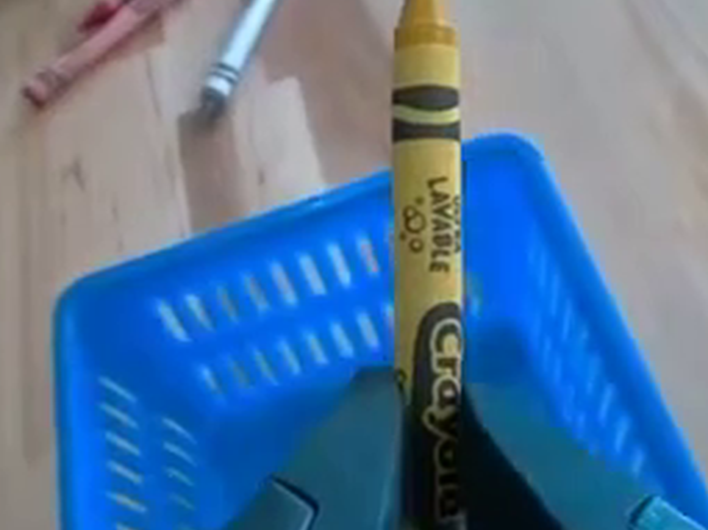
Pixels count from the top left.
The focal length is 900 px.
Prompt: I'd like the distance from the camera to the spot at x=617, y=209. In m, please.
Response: Roughly 0.253 m from the viewpoint.

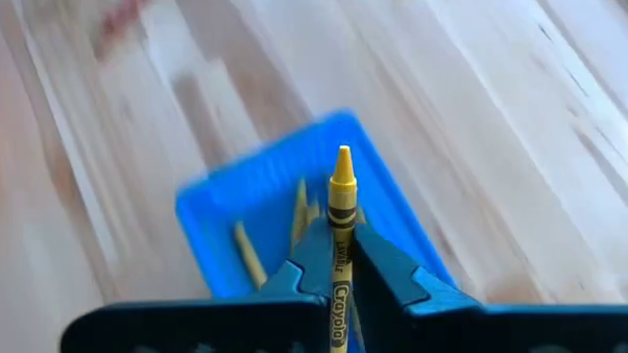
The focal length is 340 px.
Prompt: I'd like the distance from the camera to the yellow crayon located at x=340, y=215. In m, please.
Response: Roughly 0.096 m from the viewpoint.

